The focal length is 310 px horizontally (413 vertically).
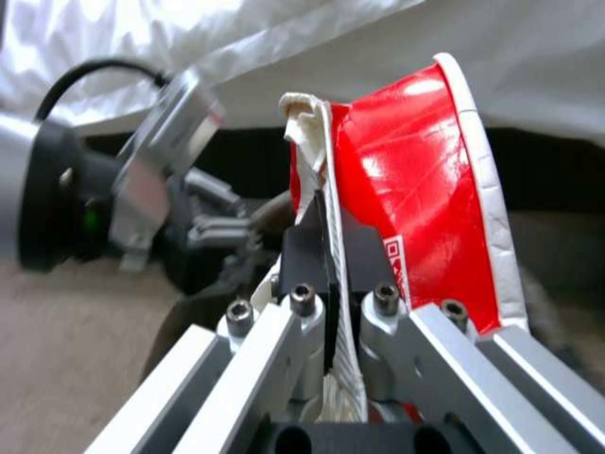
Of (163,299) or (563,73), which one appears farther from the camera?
(163,299)

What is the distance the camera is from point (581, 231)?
22.01 inches

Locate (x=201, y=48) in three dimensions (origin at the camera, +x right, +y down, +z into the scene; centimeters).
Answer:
(-13.9, -18.4, 42.3)

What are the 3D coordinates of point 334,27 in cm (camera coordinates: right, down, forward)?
(4.2, -20.0, 40.9)

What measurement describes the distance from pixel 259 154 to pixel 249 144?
0.99 inches

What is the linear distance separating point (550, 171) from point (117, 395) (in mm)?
839

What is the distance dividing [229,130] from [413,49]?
1.157 feet

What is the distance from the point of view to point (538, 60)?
42.6cm

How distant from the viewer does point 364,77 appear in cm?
47.6

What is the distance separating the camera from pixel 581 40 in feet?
1.337

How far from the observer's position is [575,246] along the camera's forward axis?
1.893 ft

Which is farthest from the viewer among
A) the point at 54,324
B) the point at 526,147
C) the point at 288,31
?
the point at 54,324

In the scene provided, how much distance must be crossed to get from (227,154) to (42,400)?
1.674 feet

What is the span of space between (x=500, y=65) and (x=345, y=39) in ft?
0.735

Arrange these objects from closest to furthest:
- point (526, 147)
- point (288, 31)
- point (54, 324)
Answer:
point (288, 31) < point (526, 147) < point (54, 324)

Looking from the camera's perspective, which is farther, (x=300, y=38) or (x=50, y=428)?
(x=50, y=428)

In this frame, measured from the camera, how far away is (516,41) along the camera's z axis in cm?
42.5

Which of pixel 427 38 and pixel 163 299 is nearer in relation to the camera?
pixel 427 38

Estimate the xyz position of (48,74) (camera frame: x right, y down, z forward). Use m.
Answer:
(-0.457, -0.205, 0.549)

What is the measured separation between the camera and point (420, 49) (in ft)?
1.477

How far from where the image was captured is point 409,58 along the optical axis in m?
0.457

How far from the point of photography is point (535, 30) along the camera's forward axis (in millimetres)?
416

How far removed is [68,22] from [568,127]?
0.812 metres
